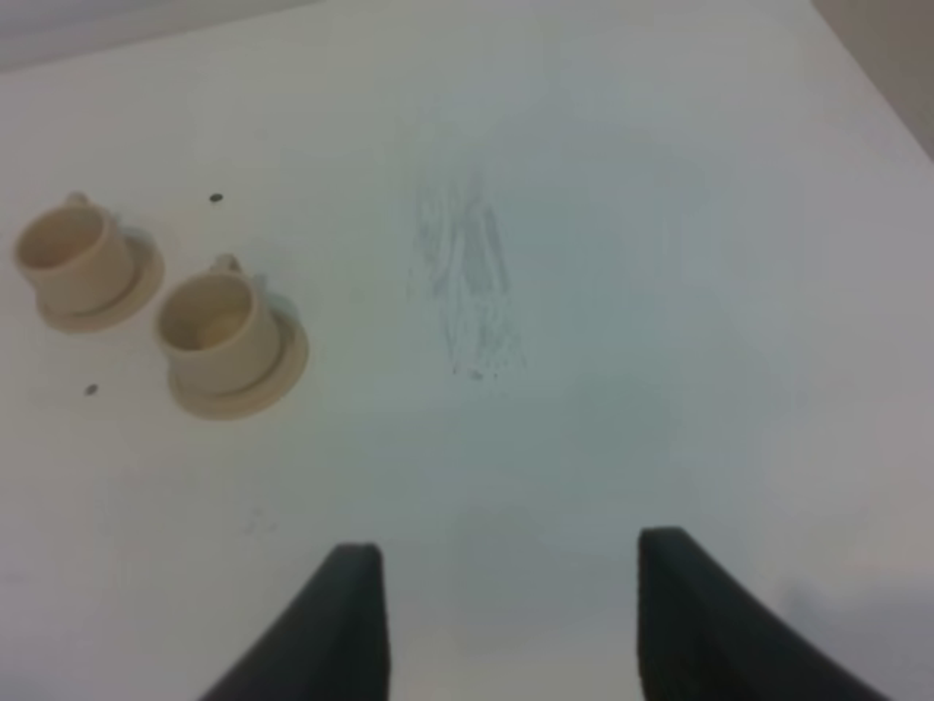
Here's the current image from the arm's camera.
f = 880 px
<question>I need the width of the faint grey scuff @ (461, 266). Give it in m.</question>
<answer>Approximately 0.051 m.</answer>
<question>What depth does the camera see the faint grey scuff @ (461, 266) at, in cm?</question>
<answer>It's roughly 52.0 cm from the lens.</answer>
